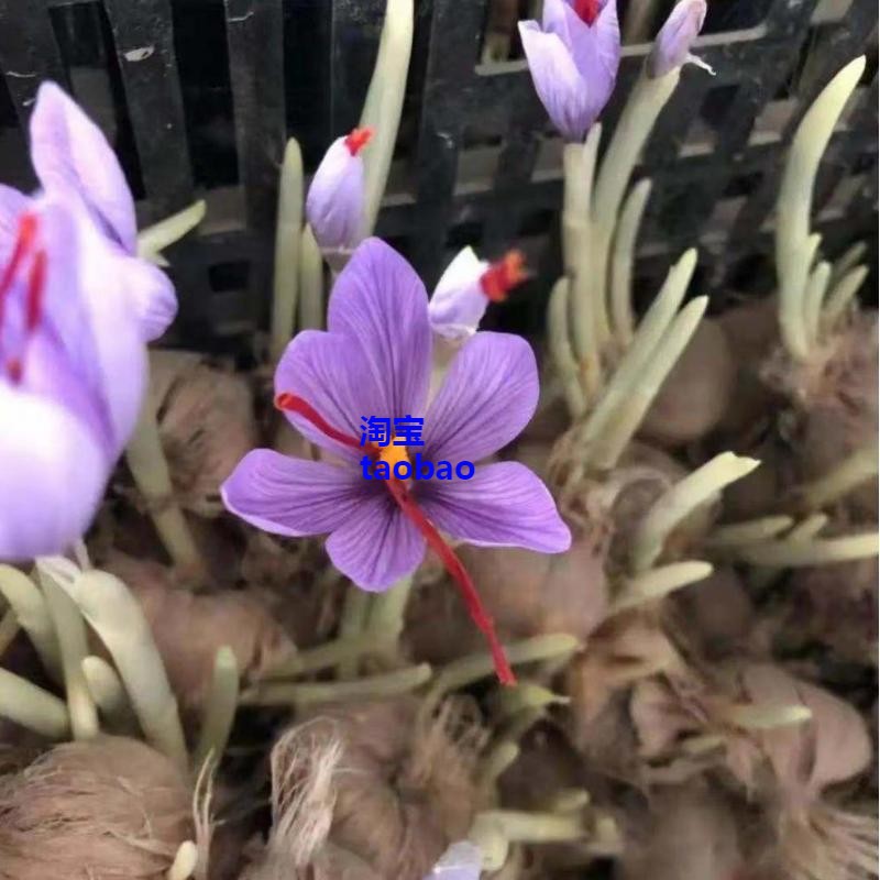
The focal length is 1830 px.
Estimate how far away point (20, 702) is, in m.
0.351
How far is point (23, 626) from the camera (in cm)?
36.7
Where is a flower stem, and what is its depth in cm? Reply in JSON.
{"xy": [802, 202], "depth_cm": 42.0}
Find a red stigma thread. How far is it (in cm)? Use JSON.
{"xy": [425, 530], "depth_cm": 32.2}
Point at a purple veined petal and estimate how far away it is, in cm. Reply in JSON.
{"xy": [95, 314], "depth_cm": 25.9}
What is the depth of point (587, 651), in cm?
41.9
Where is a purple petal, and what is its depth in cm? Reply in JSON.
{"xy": [385, 327], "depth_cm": 32.4}
